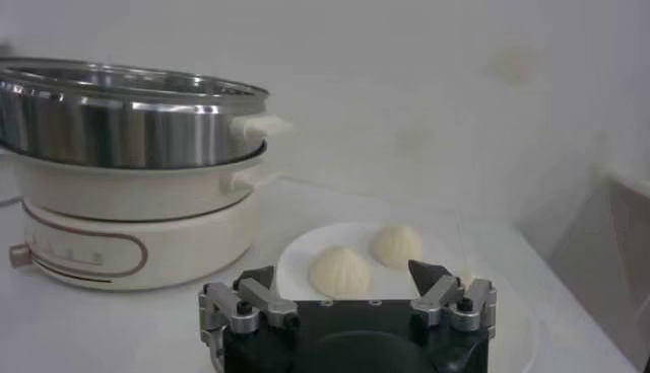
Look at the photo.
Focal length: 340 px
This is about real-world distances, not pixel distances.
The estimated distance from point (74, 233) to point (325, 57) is 555 millimetres.
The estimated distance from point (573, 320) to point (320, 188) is 512 millimetres.
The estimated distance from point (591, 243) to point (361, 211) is 487 millimetres.
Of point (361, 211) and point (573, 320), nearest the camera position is point (573, 320).
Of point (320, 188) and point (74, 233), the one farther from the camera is point (320, 188).
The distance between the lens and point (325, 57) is 702 millimetres.
